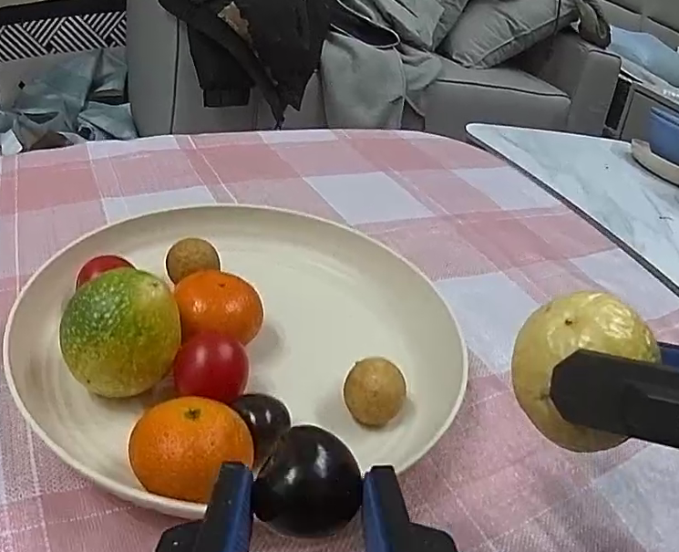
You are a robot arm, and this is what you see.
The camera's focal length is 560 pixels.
(1) Which one is more in the foreground, the white side table located at (640,211) or the cream plate located at (375,302)? Reply in plain English.
Solution: The white side table located at (640,211) and the cream plate located at (375,302) differ in depth, and the closer of them is the cream plate.
(2) Which one is more in the foreground, the dark purple plum located at (306,483) or the green-yellow citrus located at (119,332)? Reply in plain English.
Solution: The dark purple plum located at (306,483) and the green-yellow citrus located at (119,332) differ in depth, and the closer of them is the dark purple plum.
(3) Which one is more in the foreground, point (3,135) or point (540,483)? Reply in plain English.
Solution: Point (3,135) and point (540,483) differ in depth, and the closer of them is point (540,483).
(4) Which one is more in the foreground, point (183,102) or point (527,57)? Reply in plain English.
Solution: Point (183,102) and point (527,57) differ in depth, and the closer of them is point (183,102).
